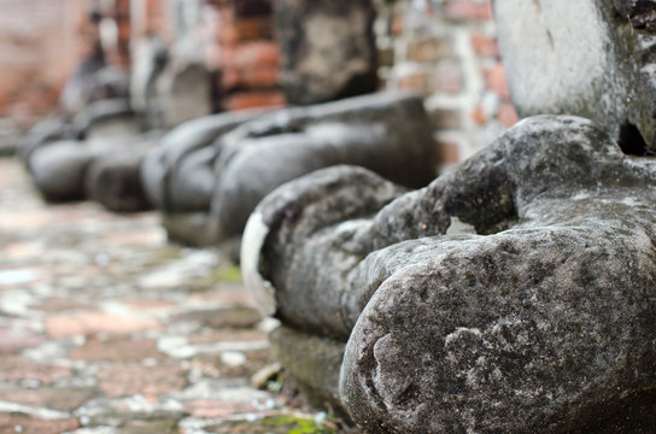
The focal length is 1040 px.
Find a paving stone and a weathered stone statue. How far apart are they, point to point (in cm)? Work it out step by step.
Paving stone: pixel (95, 324), depth ~ 247.7 cm
Weathered stone statue: pixel (280, 156), depth ~ 273.6 cm
Gap in the image plane ~ 59.6 cm
Depth gap = 273.6 - 247.7 = 25.9 cm
Total distance = sqrt(gap in the image plane**2 + depth gap**2) = sqrt(59.6**2 + 25.9**2) = 65.0 cm
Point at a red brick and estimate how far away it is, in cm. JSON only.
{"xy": [117, 350], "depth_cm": 229.1}
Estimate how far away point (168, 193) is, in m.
3.309
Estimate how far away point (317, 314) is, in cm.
187.3
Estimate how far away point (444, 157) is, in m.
2.902
